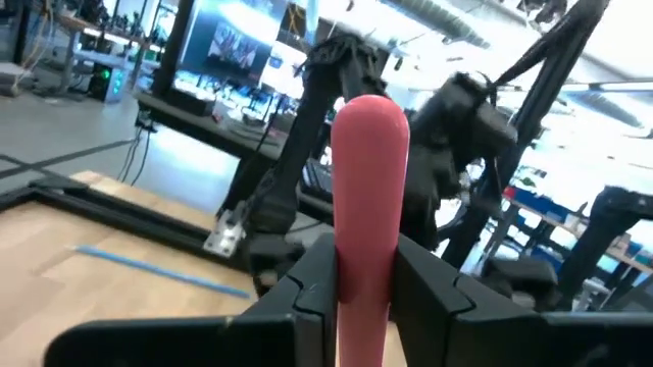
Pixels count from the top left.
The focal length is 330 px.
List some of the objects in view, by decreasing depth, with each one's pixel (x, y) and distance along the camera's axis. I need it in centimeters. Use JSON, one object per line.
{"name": "black computer tower", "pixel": [107, 85], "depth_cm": 444.7}
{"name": "large monitor", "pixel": [225, 39], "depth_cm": 108.2}

